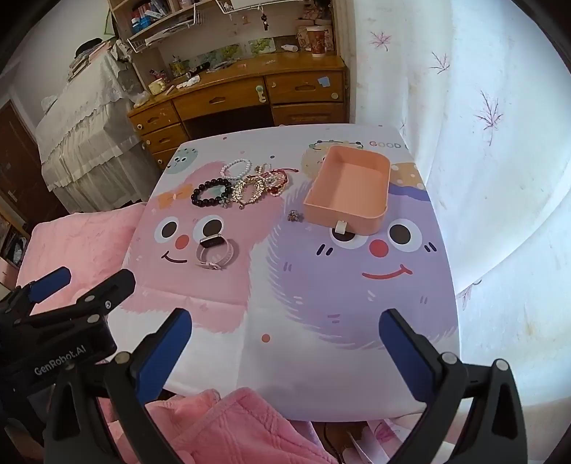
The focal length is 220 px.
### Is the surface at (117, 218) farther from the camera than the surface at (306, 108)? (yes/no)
No

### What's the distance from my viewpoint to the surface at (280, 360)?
10.9 inches

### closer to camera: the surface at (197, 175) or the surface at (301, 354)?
The surface at (301, 354)

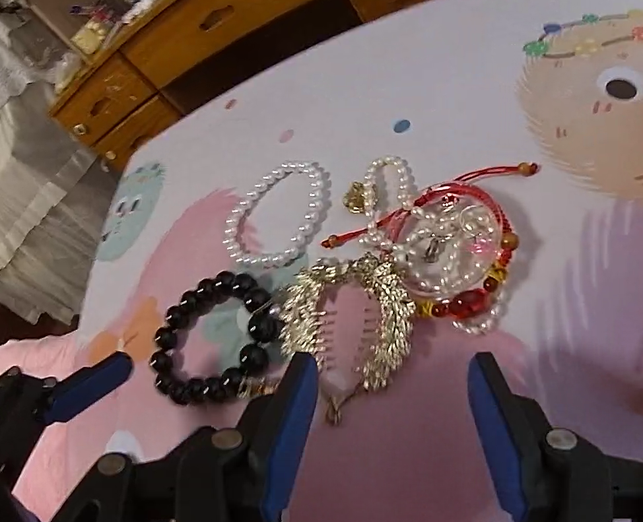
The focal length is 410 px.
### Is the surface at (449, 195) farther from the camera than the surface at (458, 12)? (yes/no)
No

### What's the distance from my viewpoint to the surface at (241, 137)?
12.3 inches

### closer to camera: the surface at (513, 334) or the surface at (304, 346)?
The surface at (513, 334)

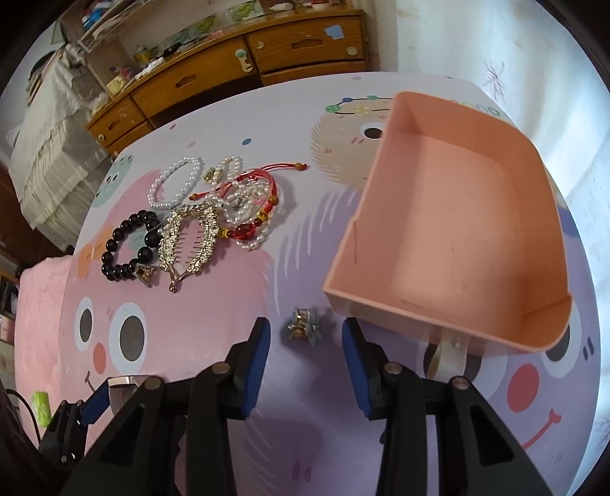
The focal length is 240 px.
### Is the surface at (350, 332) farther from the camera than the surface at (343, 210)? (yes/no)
No

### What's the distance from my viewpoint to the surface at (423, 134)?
6.7 inches

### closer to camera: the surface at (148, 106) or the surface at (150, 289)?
The surface at (150, 289)

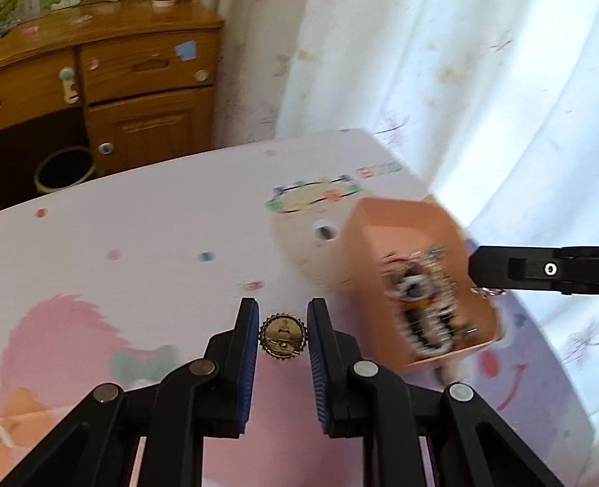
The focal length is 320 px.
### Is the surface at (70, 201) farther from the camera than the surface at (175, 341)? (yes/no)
Yes

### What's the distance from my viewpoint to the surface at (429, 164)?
16.9 inches

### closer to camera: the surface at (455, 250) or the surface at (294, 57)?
The surface at (455, 250)

